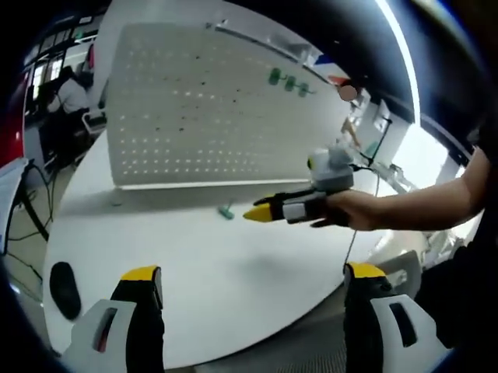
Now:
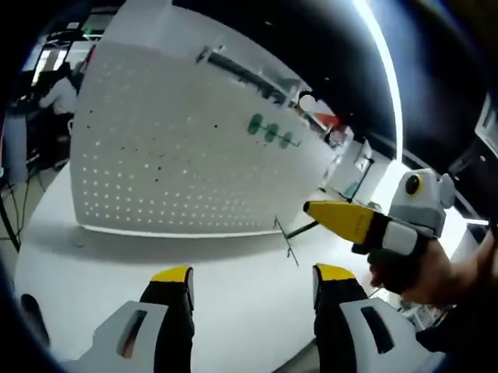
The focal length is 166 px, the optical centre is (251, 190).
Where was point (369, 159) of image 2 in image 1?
[388, 120]
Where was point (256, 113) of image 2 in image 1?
[274, 67]
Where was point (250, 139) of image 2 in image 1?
[272, 89]
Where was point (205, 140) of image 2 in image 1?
[232, 91]
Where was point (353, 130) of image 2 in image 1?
[369, 93]
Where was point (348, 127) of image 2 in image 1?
[363, 89]
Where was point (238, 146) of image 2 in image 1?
[261, 95]
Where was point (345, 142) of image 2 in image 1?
[363, 104]
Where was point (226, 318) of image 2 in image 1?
[262, 255]
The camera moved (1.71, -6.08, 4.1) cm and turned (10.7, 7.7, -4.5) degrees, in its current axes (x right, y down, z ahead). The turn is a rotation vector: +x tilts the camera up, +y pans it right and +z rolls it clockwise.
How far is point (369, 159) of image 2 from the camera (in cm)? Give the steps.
Same point in image 1: (388, 120)
Lens distortion: too large to triangulate
Estimated depth ≈ 183.3 cm
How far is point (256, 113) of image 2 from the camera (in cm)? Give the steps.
Same point in image 1: (274, 67)
Lens distortion: too large to triangulate
Estimated depth ≈ 30.7 cm
